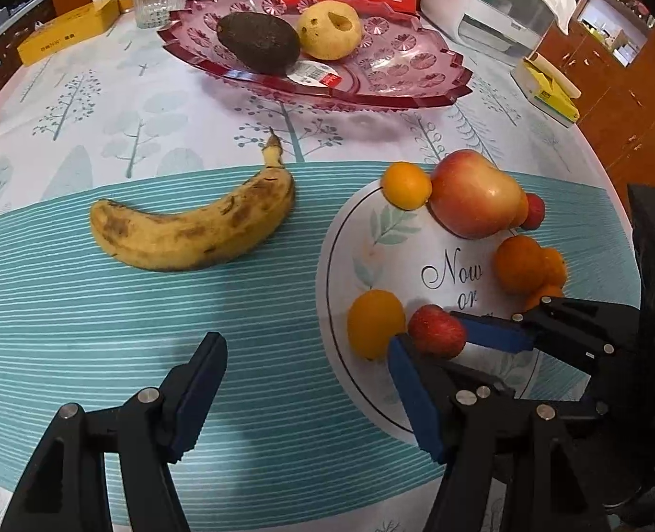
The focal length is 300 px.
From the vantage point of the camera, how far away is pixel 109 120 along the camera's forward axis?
0.603 ft

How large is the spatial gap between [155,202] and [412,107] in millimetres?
172

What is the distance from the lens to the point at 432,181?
19.1cm

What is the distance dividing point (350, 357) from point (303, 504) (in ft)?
0.300

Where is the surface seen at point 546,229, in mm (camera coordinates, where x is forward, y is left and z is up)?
(247, -234, 37)

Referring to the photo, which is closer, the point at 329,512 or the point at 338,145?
the point at 329,512

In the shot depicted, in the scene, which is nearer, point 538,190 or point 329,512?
point 329,512

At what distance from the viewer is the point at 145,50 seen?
9.14 inches

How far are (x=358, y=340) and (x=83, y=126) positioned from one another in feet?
0.948

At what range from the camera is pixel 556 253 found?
190 millimetres

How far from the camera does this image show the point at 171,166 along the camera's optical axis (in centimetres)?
17.9

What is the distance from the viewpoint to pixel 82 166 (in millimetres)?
163

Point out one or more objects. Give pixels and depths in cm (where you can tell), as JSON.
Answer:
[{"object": "red fruit", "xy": [435, 331], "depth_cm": 14.8}, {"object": "spotted banana", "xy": [200, 225], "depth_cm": 13.7}, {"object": "white appliance", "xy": [497, 0]}, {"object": "dark avocado", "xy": [257, 41], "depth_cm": 19.0}, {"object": "yellow fruit", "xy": [329, 28], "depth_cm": 21.4}, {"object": "yellow box", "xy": [66, 31]}]

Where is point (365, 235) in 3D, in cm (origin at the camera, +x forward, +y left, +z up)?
(19.1, -2.5, 2.0)

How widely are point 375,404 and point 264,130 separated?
0.207 m

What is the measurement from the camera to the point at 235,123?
0.205 metres

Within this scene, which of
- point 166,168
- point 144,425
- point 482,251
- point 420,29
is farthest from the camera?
point 420,29

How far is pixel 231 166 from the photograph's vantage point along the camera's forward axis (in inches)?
7.45
